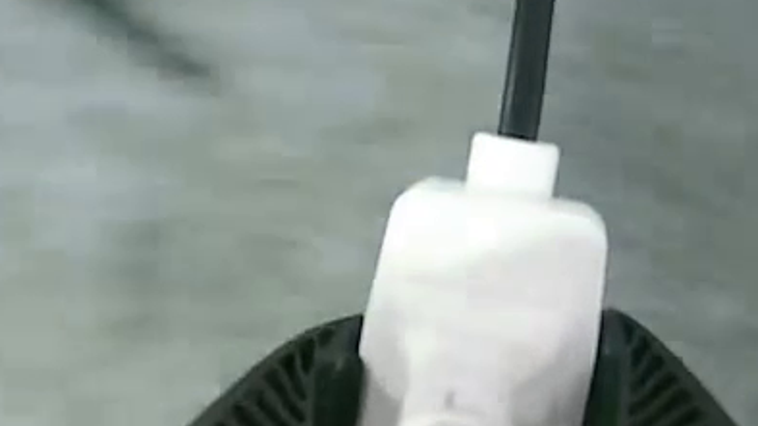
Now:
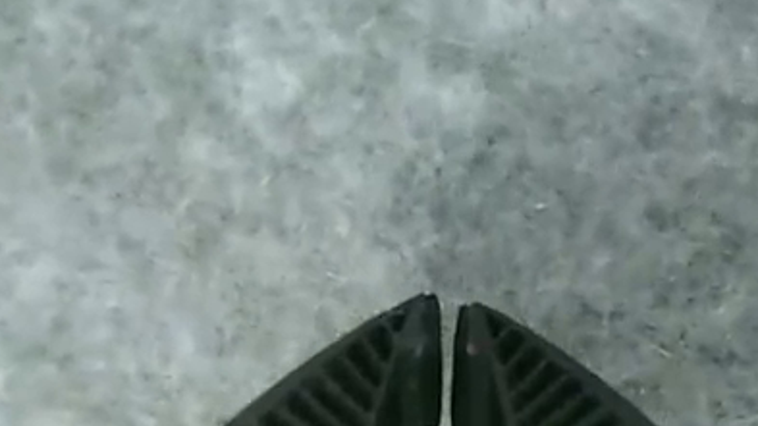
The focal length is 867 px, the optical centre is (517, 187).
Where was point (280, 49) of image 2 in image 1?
[342, 218]
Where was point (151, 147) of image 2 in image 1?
[266, 289]
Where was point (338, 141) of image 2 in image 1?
hidden
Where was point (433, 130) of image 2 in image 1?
hidden
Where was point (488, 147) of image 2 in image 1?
hidden
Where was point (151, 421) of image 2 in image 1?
out of view
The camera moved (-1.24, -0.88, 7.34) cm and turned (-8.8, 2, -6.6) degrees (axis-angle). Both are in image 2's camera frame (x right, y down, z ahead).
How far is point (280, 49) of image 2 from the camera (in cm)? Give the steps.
Same point in image 1: (342, 218)
Lens distortion: small
With the camera's turn undone = (342, 218) rotated by (8.8, -2, 6.6) degrees = (314, 62)
Disparity in x = 314 - 280 = 34 px
Pixels from centre = 314 - 517 = -203 px
Depth = (focal length * move right - pixels from centre * move ahead) / disparity = (867 * (-1.24) - (-203) * 7.34) / 34 = (-1075.08 - (-1490.02)) / 34 = 414.94 / 34 = 12.2 cm
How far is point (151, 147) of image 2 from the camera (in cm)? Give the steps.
Same point in image 1: (266, 289)
Lens distortion: small
With the camera's turn undone = (266, 289) rotated by (8.8, -2, 6.6) degrees = (231, 125)
Disparity in x = 231 - 151 = 80 px
Pixels from centre = 231 - 517 = -286 px
Depth = (focal length * move right - pixels from centre * move ahead) / disparity = (867 * (-1.24) - (-286) * 7.34) / 80 = (-1075.08 - (-2099.24)) / 80 = 1024.16 / 80 = 12.8 cm
